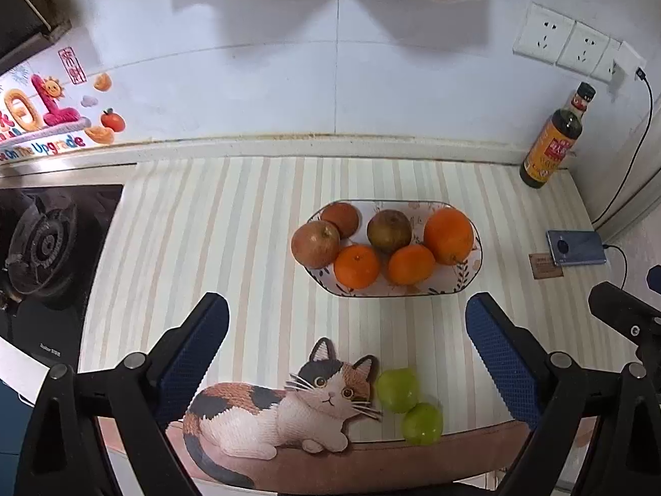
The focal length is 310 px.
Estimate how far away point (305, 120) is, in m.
0.52
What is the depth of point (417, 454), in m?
0.31
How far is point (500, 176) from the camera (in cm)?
57.3
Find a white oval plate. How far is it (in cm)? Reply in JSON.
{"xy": [473, 267], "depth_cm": 44.3}
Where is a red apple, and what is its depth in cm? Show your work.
Position in the image: (315, 242)
Edge pixels: (290, 244), (340, 244)
Size in the image = 340 − 290 = 50 px
Real size ≈ 6.6 cm
Depth = focal length × real size / size in the image = 310 × 6.6 / 50 = 40.9 cm
